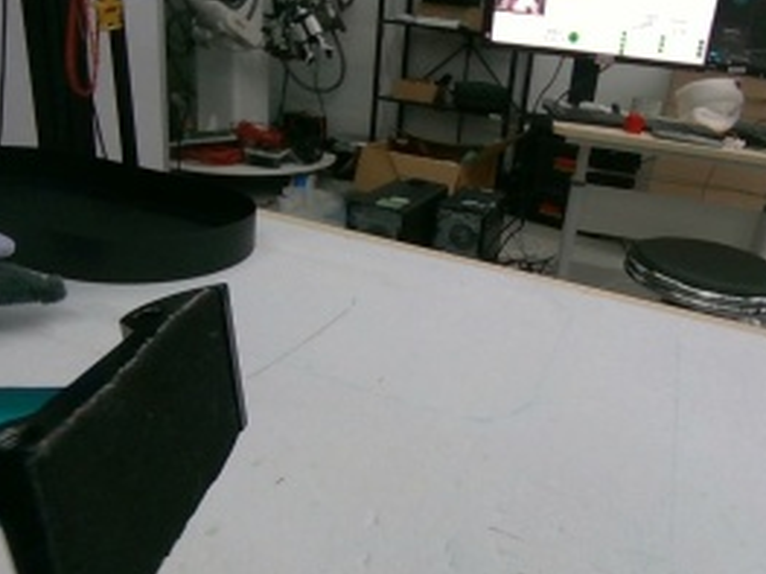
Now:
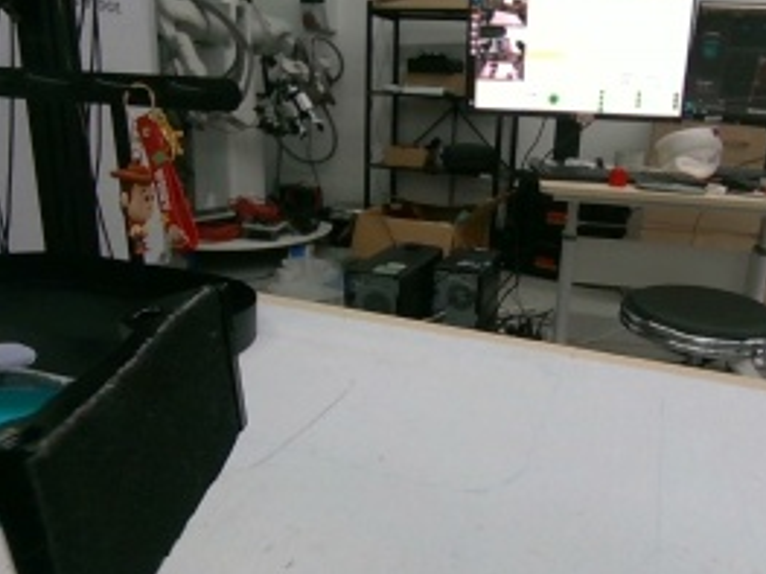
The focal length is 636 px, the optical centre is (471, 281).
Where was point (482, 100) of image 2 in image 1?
[498, 33]
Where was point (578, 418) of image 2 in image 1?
[590, 354]
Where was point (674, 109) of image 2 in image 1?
[697, 57]
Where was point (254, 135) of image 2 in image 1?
[260, 57]
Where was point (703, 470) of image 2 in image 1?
[721, 416]
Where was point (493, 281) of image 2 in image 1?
[496, 224]
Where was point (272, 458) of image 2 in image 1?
[265, 372]
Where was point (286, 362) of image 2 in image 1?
[285, 277]
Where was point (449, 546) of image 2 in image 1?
[452, 474]
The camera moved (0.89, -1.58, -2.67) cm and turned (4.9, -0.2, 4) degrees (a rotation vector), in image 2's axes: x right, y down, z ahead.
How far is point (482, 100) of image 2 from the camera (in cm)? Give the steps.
In image 1: (498, 33)
Lens distortion: small
Without the rotation = (498, 33) rotated by (-4.9, 0.2, -4) degrees = (484, 92)
Parallax in y = 92 - 100 = -8 px, too small to triangulate
Estimated depth ≈ 181.1 cm
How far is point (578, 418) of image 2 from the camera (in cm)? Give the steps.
In image 1: (590, 354)
Lens distortion: small
Without the rotation = (590, 354) rotated by (-4.9, 0.2, -4) degrees = (601, 401)
Parallax in x = 601 - 578 = 23 px
Pixels from centre = 601 - 471 = 130 px
Depth = (focal length · move right - pixels from centre · move ahead) / parallax = (636 · 0.89 - 130 · (-2.67)) / 23 = (566.04 - (-347.1)) / 23 = 913.14 / 23 = 39.7 cm
